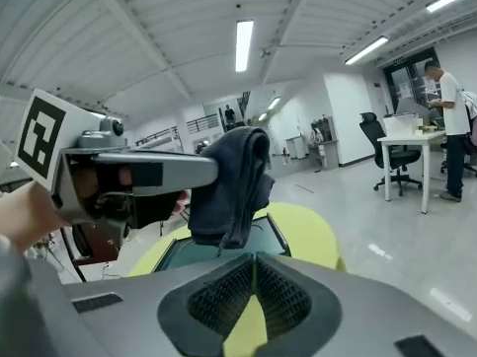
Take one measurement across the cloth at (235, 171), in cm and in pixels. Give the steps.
Real span ~ 12.0 cm
Opposite edges: (219, 246), (246, 127)
Span in pixels = sqrt((246 - 219)**2 + (246 - 127)**2) = 122 px
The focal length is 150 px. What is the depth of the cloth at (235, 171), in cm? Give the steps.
Depth = focal length * real span / span in pixels = 150 * 12.0 / 122 = 14.8 cm
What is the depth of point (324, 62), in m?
3.00
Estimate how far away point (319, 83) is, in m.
3.26
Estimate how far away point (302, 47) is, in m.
2.41
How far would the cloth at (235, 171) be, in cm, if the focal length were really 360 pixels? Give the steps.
Depth = focal length * real span / span in pixels = 360 * 12.0 / 122 = 35.4 cm
